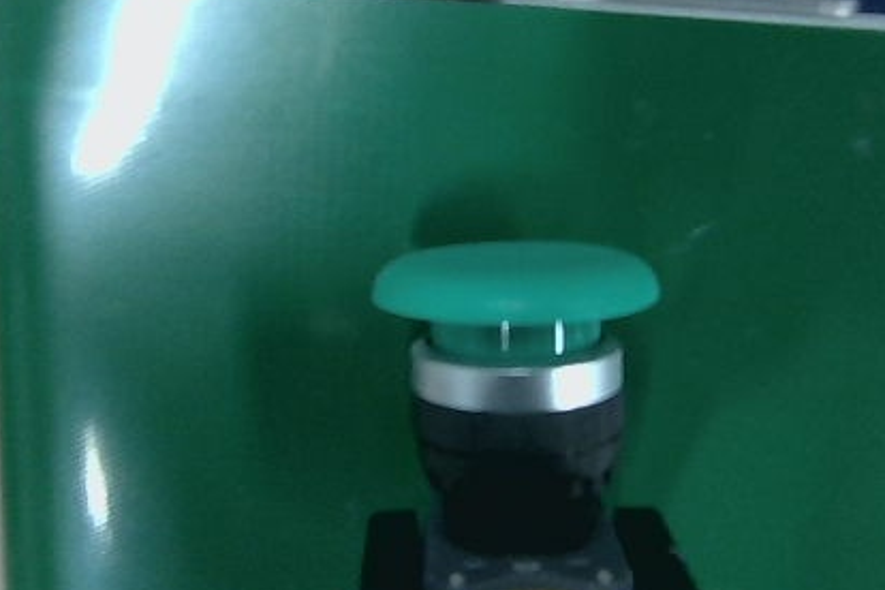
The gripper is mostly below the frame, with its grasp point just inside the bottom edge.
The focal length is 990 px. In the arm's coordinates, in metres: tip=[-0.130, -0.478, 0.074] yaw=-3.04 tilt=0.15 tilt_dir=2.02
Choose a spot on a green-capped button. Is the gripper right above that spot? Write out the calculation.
Green-capped button: at (507, 298)
Spot straight below the gripper: (503, 529)
Offset right in the image ≈ -0.003 m
Offset up in the image ≈ 0.052 m
Image right, in the arm's axes = (cos(yaw), sin(yaw)) = (cos(-3.04), sin(-3.04)) = (-0.995, -0.101)
Image up, in the arm's axes = (-sin(yaw), cos(yaw)) = (0.101, -0.995)
Move = offset right · image right + offset up · image up = -0.003 · (-0.995, -0.101) + 0.052 · (0.101, -0.995) = (0.008, -0.051) m
Goal = tip + move = (-0.130, -0.478) + (0.008, -0.051) = (-0.122, -0.529) m
Distance to move = √(0.008² + (-0.051)²) = 0.052 m
Lined up (within 0.02 m)? 0.052 ≥ 0.02, so no
